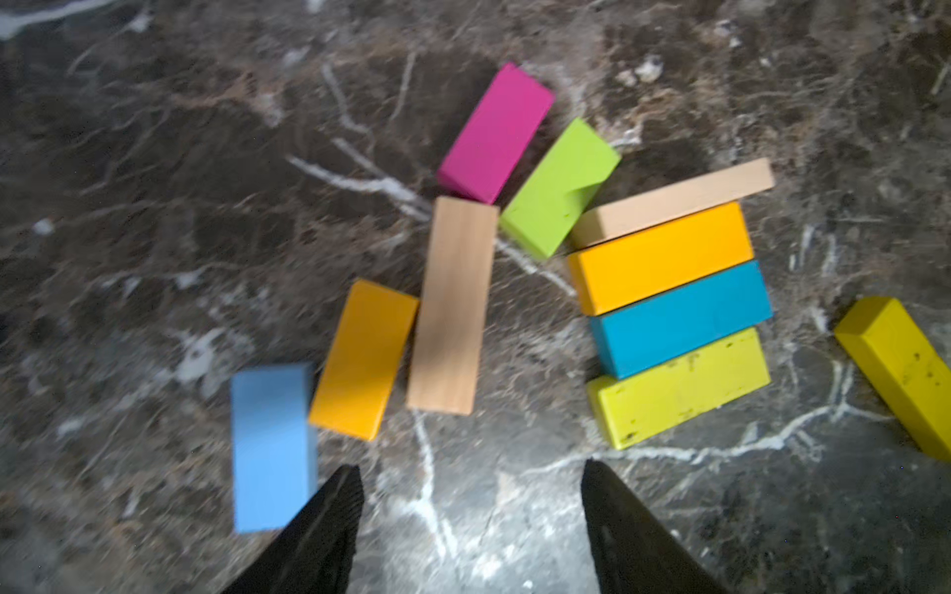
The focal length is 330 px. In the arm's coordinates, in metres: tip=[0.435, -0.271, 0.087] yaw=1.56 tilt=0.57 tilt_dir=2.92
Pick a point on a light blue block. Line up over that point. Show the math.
Light blue block: at (668, 324)
Spot straight below the gripper: (448, 412)
Offset right in the image: about 0.107 m
Offset up in the image: about 0.039 m
Image right, in the arm's axes = (cos(yaw), sin(yaw)) = (cos(1.56), sin(1.56)) = (0.011, 1.000)
Image up, in the arm's axes = (-sin(yaw), cos(yaw)) = (-1.000, 0.011)
Move = offset right * image right + offset up * image up = 0.107 * (0.011, 1.000) + 0.039 * (-1.000, 0.011) = (-0.038, 0.107) m
Goal = tip + move = (0.435, -0.271) + (-0.038, 0.107) = (0.397, -0.164) m
Length of the move = sqrt((-0.038)^2 + 0.107^2) = 0.114 m
Lined up to begin with (within 0.02 m)? 0.114 >= 0.02, so no
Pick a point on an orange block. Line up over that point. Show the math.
Orange block: at (635, 267)
Spot straight below the gripper: (448, 412)
Offset right in the image: about 0.089 m
Offset up in the image: about 0.066 m
Image right, in the arm's axes = (cos(yaw), sin(yaw)) = (cos(1.56), sin(1.56)) = (0.011, 1.000)
Image up, in the arm's axes = (-sin(yaw), cos(yaw)) = (-1.000, 0.011)
Move = offset right * image right + offset up * image up = 0.089 * (0.011, 1.000) + 0.066 * (-1.000, 0.011) = (-0.065, 0.090) m
Goal = tip + move = (0.435, -0.271) + (-0.065, 0.090) = (0.370, -0.181) m
Length of the move = sqrt((-0.065)^2 + 0.090^2) = 0.111 m
Lined up to begin with (within 0.02 m)? 0.111 >= 0.02, so no
